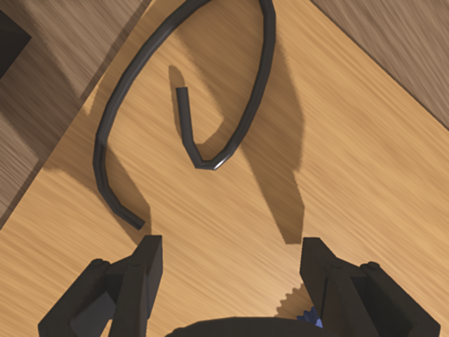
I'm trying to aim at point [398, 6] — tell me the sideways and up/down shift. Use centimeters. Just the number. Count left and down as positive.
-7.2, -11.3
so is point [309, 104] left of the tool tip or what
nope
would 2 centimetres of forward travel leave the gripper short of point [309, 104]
nope
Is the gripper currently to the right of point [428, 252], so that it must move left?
nope
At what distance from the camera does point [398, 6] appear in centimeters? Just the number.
13.3
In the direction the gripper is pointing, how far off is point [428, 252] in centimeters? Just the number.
0.9
